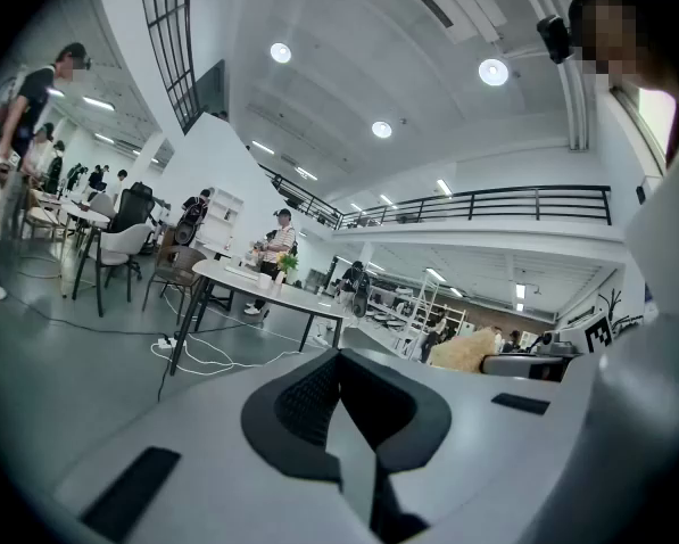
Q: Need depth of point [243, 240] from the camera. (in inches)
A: 156.2 inches from the camera.
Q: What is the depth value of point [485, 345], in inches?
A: Somewhere near 6.6 inches.
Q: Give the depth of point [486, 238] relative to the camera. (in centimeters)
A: Its depth is about 249.2 centimeters.
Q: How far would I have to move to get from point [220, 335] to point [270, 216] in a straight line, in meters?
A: ~3.579 meters
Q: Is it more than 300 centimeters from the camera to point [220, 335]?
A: no
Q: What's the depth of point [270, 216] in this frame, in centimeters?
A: Roughly 427.9 centimeters from the viewpoint.
